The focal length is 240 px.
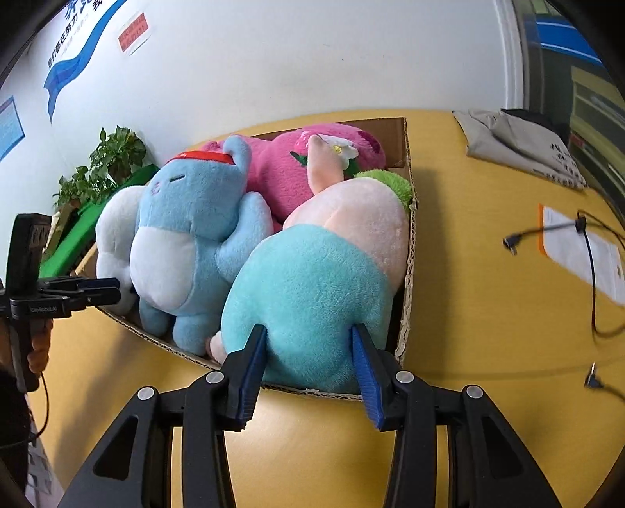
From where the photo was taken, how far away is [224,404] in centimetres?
6.6

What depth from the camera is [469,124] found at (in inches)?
14.92

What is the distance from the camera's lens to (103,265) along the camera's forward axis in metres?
0.217

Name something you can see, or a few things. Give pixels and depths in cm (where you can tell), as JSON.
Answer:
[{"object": "potted plant", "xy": [109, 164]}, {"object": "folded grey cloth", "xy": [520, 145]}, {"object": "red band", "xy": [206, 156]}, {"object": "cardboard box", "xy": [408, 274], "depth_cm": 12.6}]

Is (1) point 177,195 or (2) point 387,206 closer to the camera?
(2) point 387,206

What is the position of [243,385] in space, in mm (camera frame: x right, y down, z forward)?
(-22, 39, 71)

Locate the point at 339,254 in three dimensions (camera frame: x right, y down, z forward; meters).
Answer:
(0.014, -0.007, 0.116)

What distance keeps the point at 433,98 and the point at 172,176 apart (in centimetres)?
78.6

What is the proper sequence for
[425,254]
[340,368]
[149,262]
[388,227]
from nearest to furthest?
[340,368] < [388,227] < [149,262] < [425,254]

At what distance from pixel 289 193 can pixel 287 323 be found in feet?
0.442

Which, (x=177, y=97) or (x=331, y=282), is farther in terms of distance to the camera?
(x=177, y=97)

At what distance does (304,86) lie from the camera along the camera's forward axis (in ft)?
2.079

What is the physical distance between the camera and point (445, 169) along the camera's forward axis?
0.322 m

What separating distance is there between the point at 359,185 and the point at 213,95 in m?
0.938

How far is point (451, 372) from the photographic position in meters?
0.148

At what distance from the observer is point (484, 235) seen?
220 millimetres

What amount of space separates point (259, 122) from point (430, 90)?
0.628 meters

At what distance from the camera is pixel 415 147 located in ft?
1.292
